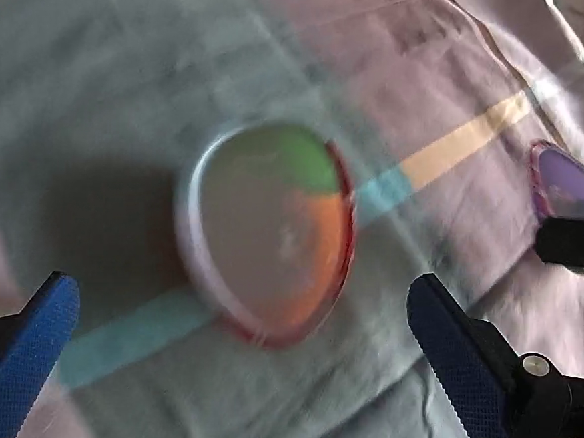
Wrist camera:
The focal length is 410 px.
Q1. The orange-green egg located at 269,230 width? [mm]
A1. 58mm or so.

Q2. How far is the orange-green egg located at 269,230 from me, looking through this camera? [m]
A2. About 0.126m.

